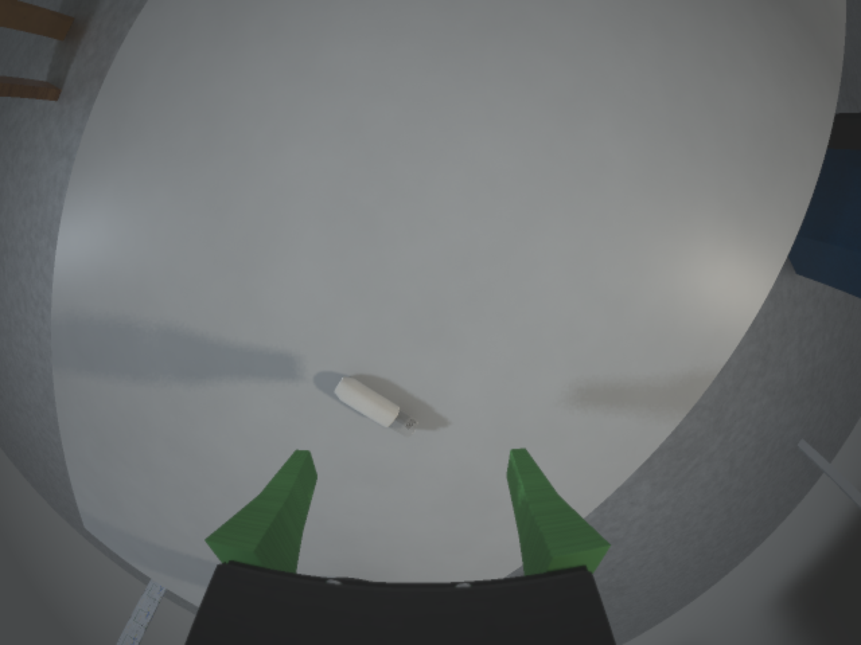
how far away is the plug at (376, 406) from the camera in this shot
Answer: Roughly 19.8 centimeters from the viewpoint.
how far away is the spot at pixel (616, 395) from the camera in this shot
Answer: Roughly 21.2 centimeters from the viewpoint.
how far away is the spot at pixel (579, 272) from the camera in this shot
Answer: Roughly 18.4 centimeters from the viewpoint.
